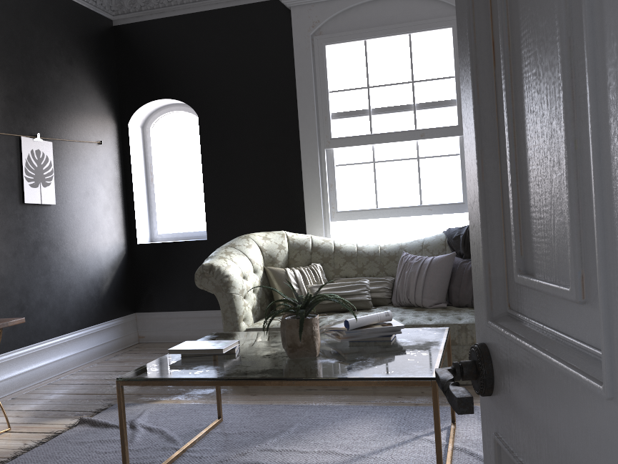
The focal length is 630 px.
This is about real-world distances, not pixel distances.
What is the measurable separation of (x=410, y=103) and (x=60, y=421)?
13.3ft

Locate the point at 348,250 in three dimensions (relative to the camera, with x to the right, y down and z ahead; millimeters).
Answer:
(353, 167, 5682)

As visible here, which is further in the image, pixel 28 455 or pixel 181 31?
pixel 181 31

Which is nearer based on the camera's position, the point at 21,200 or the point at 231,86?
the point at 21,200

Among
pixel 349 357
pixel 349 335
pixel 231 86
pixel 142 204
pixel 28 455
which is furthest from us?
pixel 142 204

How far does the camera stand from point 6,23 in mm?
5326

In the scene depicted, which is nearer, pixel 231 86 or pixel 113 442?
pixel 113 442

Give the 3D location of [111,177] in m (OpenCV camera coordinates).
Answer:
(-2.08, -0.57, 6.70)

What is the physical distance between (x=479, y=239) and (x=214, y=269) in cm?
411

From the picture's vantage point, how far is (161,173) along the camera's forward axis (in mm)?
7211

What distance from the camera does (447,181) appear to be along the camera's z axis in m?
6.02

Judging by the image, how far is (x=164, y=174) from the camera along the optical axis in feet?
23.6

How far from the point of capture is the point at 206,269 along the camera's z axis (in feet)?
16.2

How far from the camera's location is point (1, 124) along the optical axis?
5.20 metres

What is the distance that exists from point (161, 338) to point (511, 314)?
637 centimetres

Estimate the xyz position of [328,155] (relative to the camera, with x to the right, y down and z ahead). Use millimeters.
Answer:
(192, -758, 6288)

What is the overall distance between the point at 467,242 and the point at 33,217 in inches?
147

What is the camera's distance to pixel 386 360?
286 centimetres

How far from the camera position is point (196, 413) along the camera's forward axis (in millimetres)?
4156

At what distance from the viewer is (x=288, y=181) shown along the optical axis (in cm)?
646

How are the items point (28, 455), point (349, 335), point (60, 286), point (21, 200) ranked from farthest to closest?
point (60, 286) → point (21, 200) → point (28, 455) → point (349, 335)

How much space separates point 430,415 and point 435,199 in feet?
8.90

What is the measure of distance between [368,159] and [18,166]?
124 inches
